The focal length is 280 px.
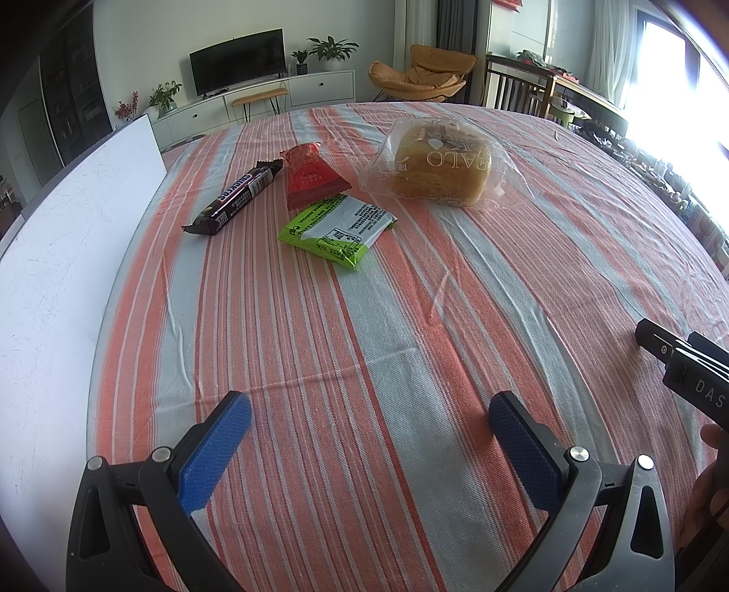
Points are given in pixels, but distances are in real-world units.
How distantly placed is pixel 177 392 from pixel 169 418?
1.5 cm

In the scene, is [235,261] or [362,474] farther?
[235,261]

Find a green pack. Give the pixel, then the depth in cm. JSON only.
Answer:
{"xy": [337, 230], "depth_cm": 16.3}

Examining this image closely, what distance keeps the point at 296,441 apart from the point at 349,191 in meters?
0.19

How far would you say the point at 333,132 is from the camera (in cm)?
31.1

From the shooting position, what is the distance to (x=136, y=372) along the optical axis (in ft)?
0.39

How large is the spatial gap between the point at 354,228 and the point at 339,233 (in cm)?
1.1

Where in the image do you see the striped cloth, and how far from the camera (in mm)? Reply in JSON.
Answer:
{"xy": [365, 319], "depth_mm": 140}

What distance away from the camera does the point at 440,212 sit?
0.644 ft

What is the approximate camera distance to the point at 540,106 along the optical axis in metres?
1.28

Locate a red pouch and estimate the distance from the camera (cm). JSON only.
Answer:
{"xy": [312, 176], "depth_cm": 18.4}

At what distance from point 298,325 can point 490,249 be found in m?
0.13

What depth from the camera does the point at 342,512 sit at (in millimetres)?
87

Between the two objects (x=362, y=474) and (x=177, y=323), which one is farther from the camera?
(x=177, y=323)

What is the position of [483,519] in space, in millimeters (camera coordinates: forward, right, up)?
(82, 46, -82)

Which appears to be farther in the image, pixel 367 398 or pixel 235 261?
pixel 235 261

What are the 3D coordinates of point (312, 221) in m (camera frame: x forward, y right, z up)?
(0.166, -0.034, 0.057)

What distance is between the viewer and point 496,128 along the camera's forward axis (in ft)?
1.21

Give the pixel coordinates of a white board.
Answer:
(69, 255)

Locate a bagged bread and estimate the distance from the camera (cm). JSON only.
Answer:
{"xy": [438, 169], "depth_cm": 17.7}

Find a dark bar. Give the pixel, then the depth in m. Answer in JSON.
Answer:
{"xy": [235, 197], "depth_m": 0.191}

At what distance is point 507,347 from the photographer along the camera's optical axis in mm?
129

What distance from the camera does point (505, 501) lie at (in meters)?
0.09
